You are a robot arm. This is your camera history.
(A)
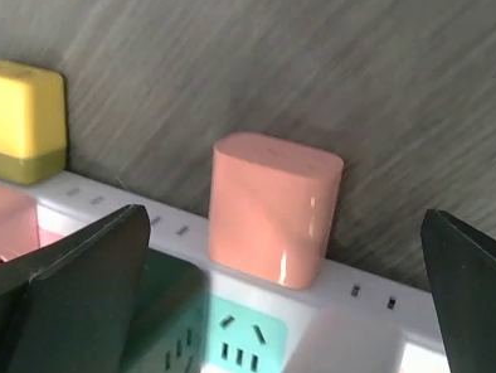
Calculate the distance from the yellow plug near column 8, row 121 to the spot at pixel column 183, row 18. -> roughly 8.2 cm
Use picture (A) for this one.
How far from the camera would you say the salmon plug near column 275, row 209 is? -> roughly 15.8 cm
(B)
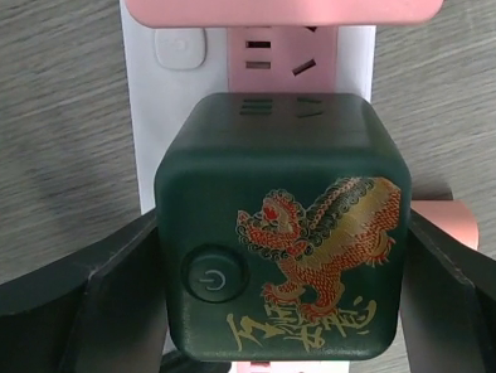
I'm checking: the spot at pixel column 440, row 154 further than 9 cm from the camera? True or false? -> true
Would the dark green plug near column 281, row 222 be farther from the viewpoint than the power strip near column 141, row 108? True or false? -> false
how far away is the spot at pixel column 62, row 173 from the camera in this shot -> roughly 20.7 cm
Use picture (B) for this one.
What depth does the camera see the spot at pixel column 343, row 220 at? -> roughly 10.5 cm
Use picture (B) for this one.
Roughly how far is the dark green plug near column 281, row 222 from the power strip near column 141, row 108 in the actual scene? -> roughly 7.6 cm
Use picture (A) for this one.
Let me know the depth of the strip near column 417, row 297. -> roughly 17.0 cm
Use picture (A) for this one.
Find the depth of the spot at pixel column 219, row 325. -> roughly 18.3 cm
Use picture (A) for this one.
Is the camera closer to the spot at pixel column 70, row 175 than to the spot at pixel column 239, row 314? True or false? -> false
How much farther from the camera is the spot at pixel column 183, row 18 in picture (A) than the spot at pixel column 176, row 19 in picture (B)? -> 9.3 cm
